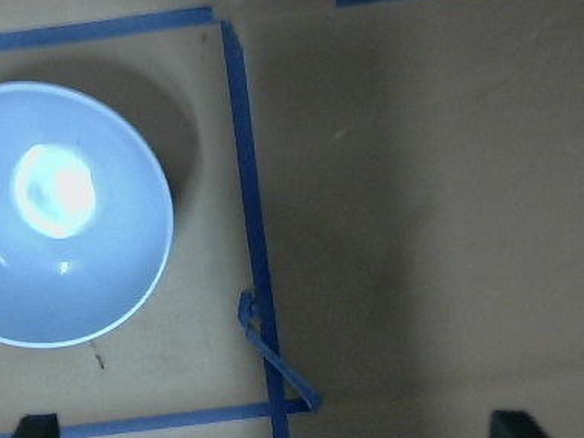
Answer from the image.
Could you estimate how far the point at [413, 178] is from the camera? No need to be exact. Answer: 404 millimeters
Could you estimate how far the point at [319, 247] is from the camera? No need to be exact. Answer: 412 millimeters
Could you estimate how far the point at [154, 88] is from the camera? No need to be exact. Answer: 375 millimeters
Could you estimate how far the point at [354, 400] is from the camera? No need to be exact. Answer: 446 millimeters
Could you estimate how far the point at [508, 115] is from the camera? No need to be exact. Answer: 398 millimeters
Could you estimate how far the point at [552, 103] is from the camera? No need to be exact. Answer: 398 millimeters
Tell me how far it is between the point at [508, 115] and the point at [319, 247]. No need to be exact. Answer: 127 millimeters
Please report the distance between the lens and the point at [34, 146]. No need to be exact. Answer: 372 millimeters
